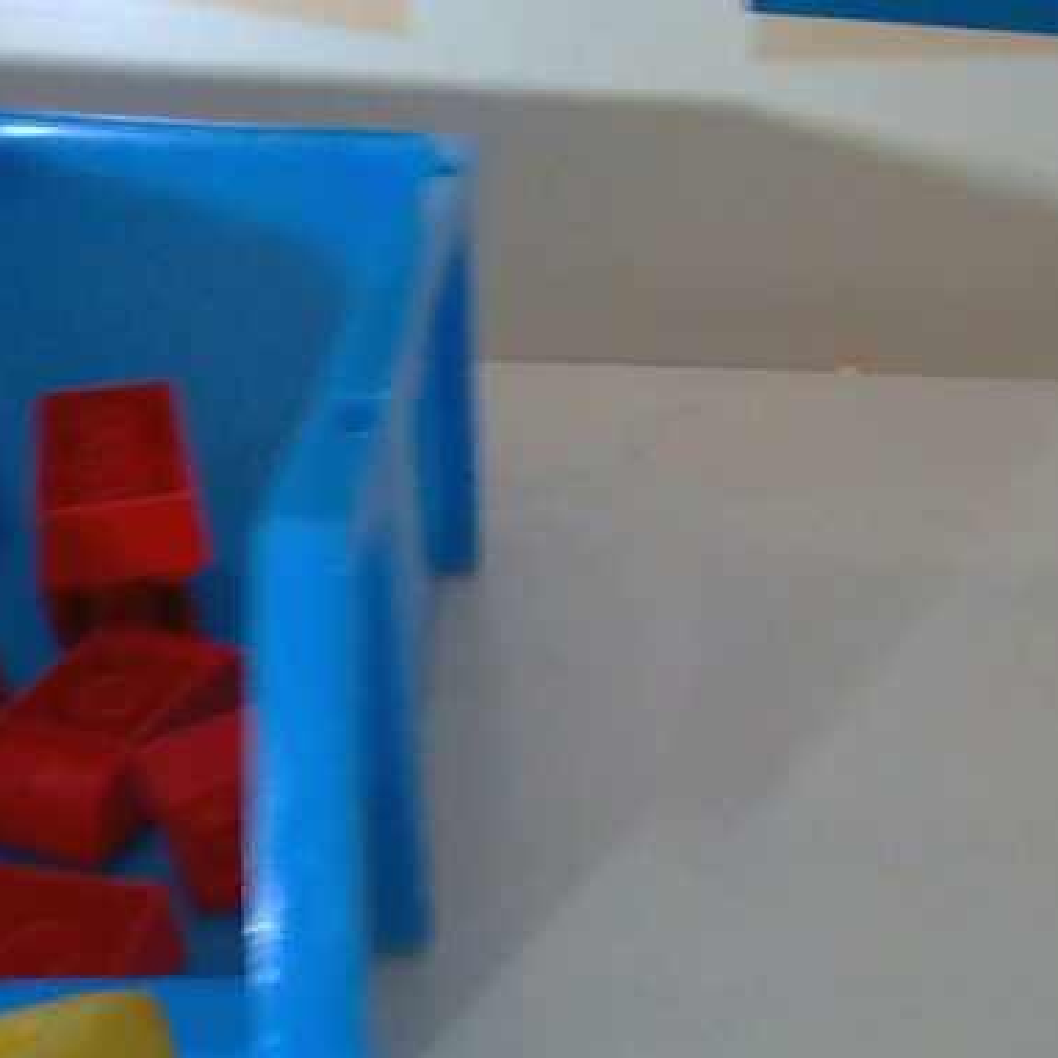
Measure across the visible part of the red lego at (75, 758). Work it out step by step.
Actual size ≈ 5.5 cm
Opposite edges: (7, 843), (173, 636)
Size in the image = √((173 − 7)² + (843 − 636)²) = 265 px
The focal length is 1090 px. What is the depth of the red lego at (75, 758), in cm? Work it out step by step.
Distance = focal length × actual size / size in the image = 1090 × 5.5 / 265 = 22.6 cm
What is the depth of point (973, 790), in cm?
26.4
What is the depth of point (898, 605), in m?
0.326
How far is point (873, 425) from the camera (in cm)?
42.6
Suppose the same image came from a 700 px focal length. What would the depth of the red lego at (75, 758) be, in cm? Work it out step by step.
Distance = focal length × actual size / size in the image = 700 × 5.5 / 265 = 14.5 cm
